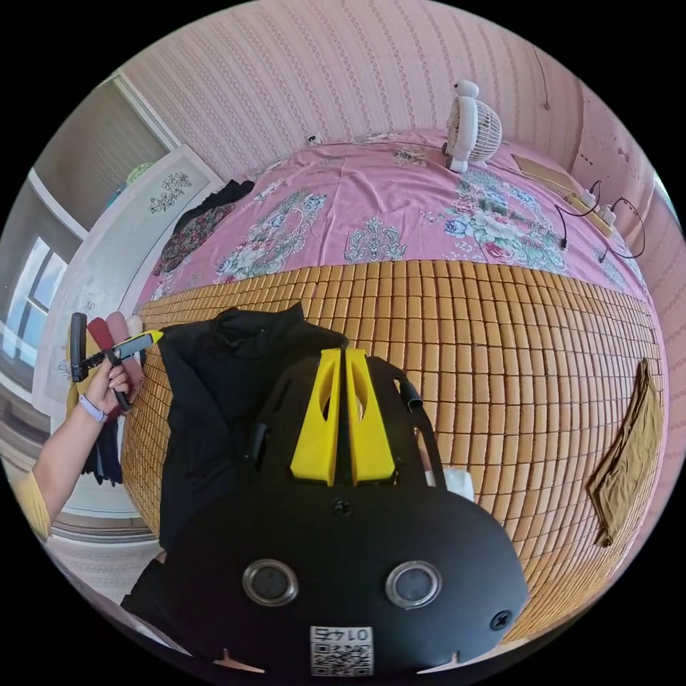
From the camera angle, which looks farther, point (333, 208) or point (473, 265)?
point (333, 208)

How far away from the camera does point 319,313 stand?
352mm

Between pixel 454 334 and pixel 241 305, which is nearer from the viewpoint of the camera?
pixel 454 334

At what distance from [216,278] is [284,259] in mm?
265

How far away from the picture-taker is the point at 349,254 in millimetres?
390

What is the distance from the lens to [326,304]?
354 mm

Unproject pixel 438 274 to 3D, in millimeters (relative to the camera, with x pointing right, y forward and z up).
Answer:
(163, 311, 131)

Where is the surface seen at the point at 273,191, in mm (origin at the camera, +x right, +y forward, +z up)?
(-309, 668, 685)

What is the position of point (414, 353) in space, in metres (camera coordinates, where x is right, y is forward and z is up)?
(0.100, 0.279, -0.004)

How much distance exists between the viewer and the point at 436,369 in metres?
0.261

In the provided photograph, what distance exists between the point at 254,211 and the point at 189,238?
38.8cm

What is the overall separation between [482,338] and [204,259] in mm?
890

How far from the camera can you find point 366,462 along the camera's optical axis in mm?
60

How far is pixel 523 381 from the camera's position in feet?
0.703

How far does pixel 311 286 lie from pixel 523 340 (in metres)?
0.387

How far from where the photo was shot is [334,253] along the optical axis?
0.401 meters

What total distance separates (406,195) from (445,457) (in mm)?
580

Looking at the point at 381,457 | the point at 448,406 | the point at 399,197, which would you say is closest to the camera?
the point at 381,457

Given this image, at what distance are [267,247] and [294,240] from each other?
0.087 meters

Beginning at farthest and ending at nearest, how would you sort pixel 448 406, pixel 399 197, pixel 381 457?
pixel 399 197
pixel 448 406
pixel 381 457

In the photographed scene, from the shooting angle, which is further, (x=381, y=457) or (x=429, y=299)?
(x=429, y=299)

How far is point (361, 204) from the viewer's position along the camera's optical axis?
446mm

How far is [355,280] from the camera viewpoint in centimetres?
35.7
